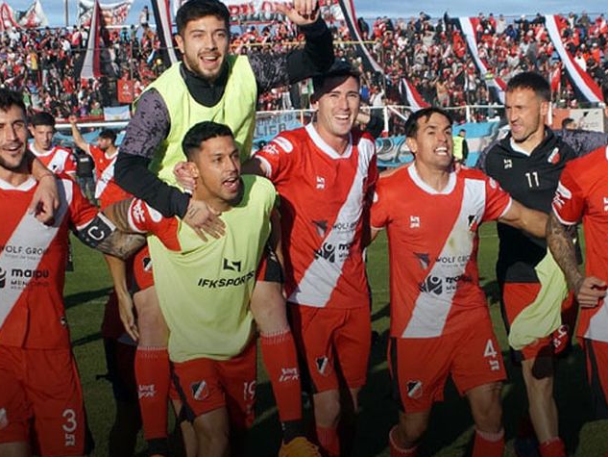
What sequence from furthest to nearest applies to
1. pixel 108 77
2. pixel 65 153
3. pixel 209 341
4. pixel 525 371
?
pixel 108 77, pixel 65 153, pixel 525 371, pixel 209 341

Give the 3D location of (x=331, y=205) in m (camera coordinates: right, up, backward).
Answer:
(0.16, 0.13, -6.62)

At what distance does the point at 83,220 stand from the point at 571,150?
12.0 ft

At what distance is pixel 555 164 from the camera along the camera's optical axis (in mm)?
7881

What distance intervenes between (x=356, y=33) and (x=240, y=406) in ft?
122

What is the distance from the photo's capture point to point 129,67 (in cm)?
4054

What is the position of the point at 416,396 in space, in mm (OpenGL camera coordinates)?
(630, -941, -6365)

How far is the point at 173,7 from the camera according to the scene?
39.8m

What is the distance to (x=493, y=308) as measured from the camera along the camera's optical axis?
1376 cm

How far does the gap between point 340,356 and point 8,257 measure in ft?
6.68

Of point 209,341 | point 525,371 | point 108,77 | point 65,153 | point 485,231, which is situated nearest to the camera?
point 209,341

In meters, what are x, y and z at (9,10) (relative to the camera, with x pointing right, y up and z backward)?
(-12.29, 9.09, -47.44)

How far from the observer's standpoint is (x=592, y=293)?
5561mm

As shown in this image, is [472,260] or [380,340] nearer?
[472,260]

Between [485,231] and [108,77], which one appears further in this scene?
[108,77]

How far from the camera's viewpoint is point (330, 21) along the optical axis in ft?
142

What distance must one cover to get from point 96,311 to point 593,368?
945cm

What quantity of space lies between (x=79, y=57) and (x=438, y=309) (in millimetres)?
38140

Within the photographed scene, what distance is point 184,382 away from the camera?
573cm

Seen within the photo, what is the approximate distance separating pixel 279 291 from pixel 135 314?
44.9 inches

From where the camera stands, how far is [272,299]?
584 cm

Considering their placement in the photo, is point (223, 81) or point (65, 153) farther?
point (65, 153)

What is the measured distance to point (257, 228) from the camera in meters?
5.73
